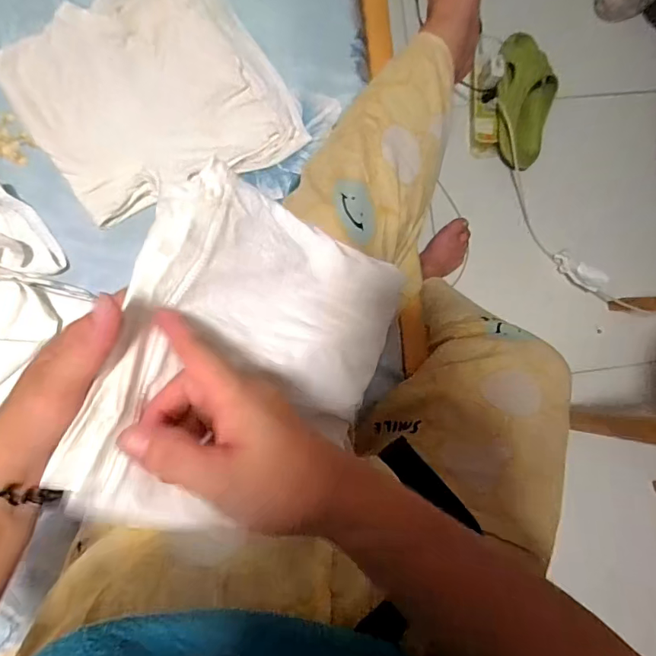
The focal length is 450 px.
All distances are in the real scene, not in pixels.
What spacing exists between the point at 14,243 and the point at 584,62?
132.6 cm

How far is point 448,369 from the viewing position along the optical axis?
1.653 ft

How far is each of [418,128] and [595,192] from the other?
0.967m

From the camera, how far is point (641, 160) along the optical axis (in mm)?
1073

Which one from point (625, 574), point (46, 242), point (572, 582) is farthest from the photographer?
point (572, 582)

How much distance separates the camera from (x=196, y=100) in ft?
1.703

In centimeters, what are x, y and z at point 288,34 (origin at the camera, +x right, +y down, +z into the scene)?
(-4.8, -35.8, 55.0)

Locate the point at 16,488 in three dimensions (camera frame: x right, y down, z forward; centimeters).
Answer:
(-16.8, 8.7, 24.4)

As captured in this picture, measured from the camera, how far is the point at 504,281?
0.974m

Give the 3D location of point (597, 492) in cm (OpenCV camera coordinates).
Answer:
(65.4, 39.7, 109.2)

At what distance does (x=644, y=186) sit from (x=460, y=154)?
19.13 inches

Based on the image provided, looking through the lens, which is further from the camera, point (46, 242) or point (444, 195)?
point (444, 195)

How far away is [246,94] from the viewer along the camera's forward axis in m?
0.528

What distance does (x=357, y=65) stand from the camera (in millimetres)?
560

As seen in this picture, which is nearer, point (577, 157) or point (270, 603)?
point (270, 603)

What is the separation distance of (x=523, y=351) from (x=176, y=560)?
402mm

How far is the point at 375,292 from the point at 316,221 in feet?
0.290

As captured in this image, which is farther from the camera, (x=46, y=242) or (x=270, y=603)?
(x=46, y=242)

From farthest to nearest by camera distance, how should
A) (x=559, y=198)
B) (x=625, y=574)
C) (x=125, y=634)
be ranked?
(x=559, y=198) → (x=625, y=574) → (x=125, y=634)

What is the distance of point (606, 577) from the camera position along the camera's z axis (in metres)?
1.061

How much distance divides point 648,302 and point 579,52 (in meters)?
0.717

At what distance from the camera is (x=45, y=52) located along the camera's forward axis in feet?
1.686

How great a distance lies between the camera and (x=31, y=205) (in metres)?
0.503
